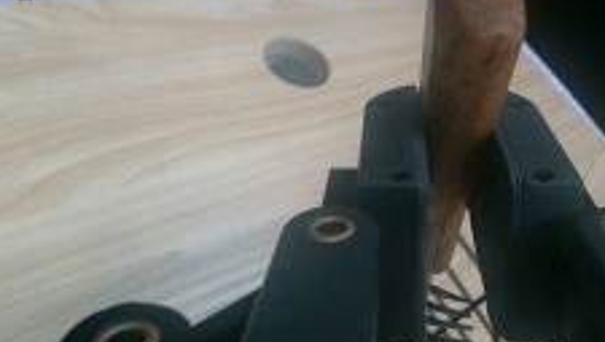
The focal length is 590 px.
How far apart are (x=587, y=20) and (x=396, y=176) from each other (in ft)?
4.545

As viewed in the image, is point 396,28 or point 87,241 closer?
point 87,241

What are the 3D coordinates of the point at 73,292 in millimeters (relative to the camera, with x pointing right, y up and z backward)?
(-99, -53, -282)

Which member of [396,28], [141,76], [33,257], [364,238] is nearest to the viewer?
[364,238]

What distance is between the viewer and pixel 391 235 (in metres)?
0.078

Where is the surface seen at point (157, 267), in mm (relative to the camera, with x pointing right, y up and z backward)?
(-68, -46, -300)

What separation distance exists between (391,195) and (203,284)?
0.783 feet

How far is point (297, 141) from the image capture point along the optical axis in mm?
377

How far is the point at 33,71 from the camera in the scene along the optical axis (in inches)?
13.54

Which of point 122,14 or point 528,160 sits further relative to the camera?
point 122,14

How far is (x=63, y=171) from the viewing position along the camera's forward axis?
314 millimetres

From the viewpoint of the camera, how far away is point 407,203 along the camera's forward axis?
0.251 feet

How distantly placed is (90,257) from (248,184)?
92 millimetres

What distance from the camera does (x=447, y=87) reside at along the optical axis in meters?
0.079

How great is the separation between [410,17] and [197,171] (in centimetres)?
26.3

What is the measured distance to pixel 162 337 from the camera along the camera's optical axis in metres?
0.062

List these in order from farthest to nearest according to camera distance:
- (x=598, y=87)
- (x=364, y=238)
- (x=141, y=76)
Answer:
(x=598, y=87), (x=141, y=76), (x=364, y=238)

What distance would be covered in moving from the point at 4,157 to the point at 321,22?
243 millimetres

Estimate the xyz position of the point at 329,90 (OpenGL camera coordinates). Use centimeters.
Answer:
(2.0, 5.8, -41.5)

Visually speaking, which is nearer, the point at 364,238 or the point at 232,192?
the point at 364,238

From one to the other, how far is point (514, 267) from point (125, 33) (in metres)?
0.351

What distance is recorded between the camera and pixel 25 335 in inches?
10.46

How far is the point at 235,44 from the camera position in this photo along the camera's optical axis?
41.0 centimetres
